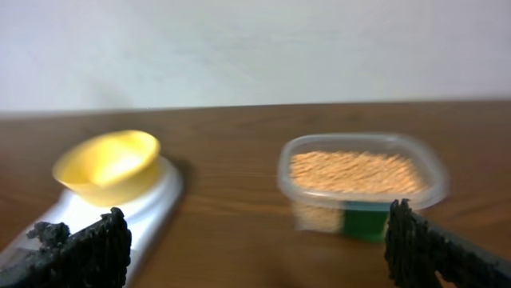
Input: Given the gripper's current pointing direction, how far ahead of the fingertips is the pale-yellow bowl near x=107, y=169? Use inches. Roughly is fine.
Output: Approximately 10 inches.
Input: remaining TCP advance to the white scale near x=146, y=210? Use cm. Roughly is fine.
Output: The white scale near x=146, y=210: 18 centimeters.
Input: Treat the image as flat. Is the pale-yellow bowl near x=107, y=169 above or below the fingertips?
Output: The pale-yellow bowl near x=107, y=169 appears above the fingertips in the image.
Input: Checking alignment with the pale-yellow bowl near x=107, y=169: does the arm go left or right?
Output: Left, no doubt.
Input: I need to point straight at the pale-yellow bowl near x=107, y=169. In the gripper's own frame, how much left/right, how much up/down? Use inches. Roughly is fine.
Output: Go 8 inches left and 5 inches down.
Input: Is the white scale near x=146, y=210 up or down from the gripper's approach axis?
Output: It's down.
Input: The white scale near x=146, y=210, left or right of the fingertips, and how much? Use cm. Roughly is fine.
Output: Around 13 centimeters left.
